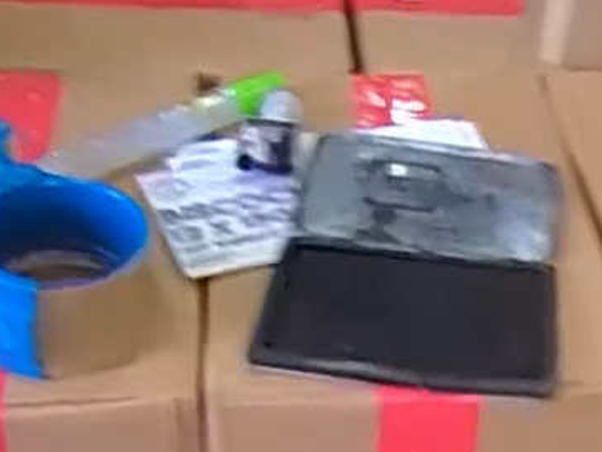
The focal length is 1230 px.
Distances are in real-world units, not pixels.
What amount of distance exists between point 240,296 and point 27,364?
0.105 metres

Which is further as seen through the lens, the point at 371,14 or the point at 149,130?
the point at 371,14

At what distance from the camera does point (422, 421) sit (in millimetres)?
567

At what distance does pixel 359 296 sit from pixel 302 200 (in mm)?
86

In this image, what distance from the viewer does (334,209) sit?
65.1cm

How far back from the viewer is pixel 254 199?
65.9 cm

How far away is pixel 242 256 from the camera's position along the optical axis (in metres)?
0.623

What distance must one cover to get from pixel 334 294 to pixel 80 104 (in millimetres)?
259

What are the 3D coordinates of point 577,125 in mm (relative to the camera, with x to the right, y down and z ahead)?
(173, -63, 753)

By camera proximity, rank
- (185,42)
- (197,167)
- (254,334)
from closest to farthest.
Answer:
(254,334) < (197,167) < (185,42)

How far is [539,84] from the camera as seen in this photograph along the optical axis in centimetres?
77.5

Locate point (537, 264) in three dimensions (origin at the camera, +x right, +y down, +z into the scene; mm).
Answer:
(121, 20, 620)

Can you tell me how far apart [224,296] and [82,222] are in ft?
0.248

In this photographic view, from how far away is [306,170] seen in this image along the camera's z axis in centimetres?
67.1

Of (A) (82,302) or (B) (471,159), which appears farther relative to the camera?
(B) (471,159)

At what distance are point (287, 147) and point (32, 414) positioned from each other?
20.2cm

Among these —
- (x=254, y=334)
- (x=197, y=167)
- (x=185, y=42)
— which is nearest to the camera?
(x=254, y=334)

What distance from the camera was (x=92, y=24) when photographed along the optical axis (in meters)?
0.812

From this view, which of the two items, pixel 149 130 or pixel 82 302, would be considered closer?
pixel 82 302

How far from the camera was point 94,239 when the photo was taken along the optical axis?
0.588 m

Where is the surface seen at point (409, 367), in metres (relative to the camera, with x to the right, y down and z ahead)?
(0.049, 0.064, 0.554)

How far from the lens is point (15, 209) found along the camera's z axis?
0.580 meters

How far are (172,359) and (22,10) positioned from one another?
1.080ft
